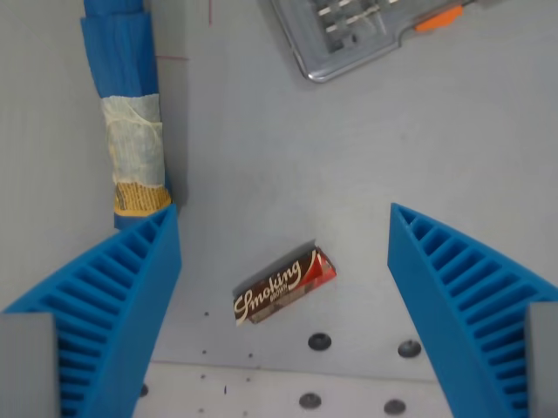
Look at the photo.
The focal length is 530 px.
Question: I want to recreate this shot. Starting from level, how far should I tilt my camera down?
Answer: 65°

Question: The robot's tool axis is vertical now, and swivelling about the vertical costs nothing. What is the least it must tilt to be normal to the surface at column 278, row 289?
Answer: 70°

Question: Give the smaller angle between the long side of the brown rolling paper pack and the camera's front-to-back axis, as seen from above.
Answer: 54°

